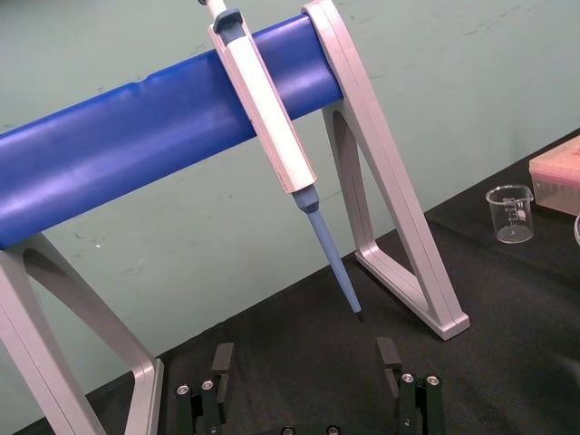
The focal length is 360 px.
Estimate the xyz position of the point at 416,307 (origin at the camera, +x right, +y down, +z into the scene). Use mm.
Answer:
(103, 75, 299)

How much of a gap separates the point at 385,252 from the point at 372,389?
0.568 feet

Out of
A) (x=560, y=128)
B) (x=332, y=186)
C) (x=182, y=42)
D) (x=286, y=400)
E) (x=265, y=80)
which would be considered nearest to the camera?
(x=265, y=80)

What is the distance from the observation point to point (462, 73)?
0.743m

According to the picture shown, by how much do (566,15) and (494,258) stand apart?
2.519ft

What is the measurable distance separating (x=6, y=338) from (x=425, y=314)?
301 mm

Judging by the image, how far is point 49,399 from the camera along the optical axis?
24.0 centimetres

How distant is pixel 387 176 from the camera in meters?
0.256

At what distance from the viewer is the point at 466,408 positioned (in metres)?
0.219

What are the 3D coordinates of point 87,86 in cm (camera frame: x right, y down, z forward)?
(-32.2, -20.6, 55.8)

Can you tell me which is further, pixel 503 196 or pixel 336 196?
pixel 336 196

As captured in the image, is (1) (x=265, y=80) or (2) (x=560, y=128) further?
(2) (x=560, y=128)

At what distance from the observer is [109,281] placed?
2.111 ft

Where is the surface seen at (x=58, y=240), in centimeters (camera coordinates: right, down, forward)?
(-39.7, 3.9, 60.3)

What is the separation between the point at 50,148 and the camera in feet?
0.791

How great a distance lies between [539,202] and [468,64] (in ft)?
1.658

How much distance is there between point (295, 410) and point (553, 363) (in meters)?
0.176

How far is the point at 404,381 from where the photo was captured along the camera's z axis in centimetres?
13.6

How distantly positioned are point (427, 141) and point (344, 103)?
559mm

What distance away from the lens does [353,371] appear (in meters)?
0.280

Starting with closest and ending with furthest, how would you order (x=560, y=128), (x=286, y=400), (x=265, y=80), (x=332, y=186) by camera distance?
(x=265, y=80), (x=286, y=400), (x=332, y=186), (x=560, y=128)

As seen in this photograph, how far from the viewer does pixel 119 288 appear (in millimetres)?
651

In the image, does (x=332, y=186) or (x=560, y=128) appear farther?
(x=560, y=128)
